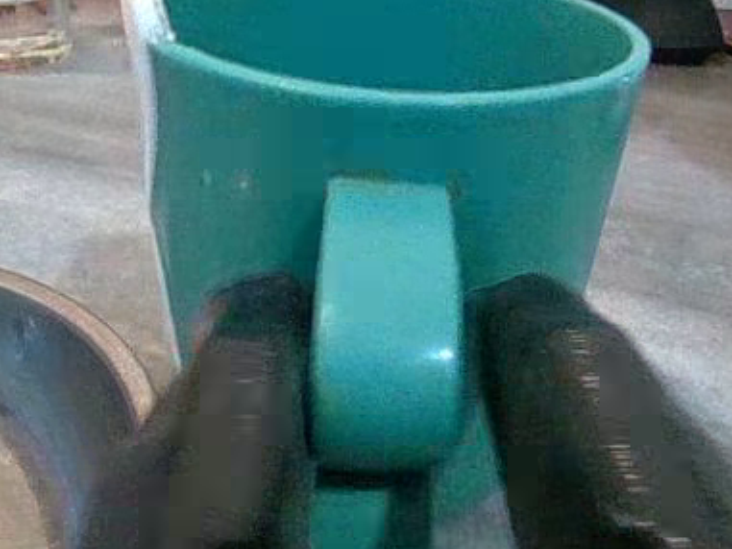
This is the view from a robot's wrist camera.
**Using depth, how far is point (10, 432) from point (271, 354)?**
102 mm

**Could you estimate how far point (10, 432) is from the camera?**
157 mm

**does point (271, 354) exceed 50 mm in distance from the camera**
yep

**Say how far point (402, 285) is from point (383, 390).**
12 mm

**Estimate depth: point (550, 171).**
110 mm

